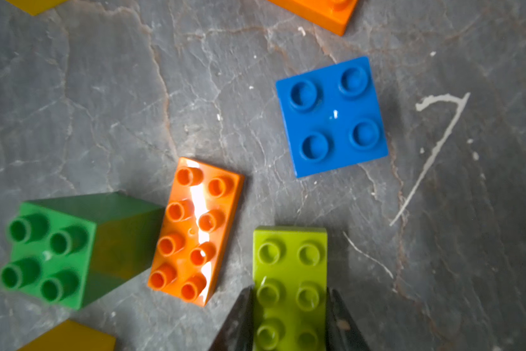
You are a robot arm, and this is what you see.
### If the blurred green cube brick at (64, 246) were nudged slightly to the left from the camera's view, would the blurred green cube brick at (64, 246) and the blue square brick at (330, 116) end up further apart or closer together?
further apart

### If y increases upward from the bottom of the image, is the y of the lime-green oblong studded plastic brick at (290, 264) minus the y of the blue square brick at (330, 116) negative or positive?
negative

### Which side of the orange oblong brick at (196, 230) is the inner side, facing the blue square brick at (330, 116), in the image, right or left?
right

### If this image were rotated 180 degrees, on which side of the lime-green oblong studded plastic brick at (290, 264) would the orange oblong brick at (196, 230) be, right or left?
right

### Ranking the objects by how close they appear to the image's bottom edge, closest first, does the blue square brick at (330, 116) rank above the lime-green oblong studded plastic brick at (290, 264)?
no

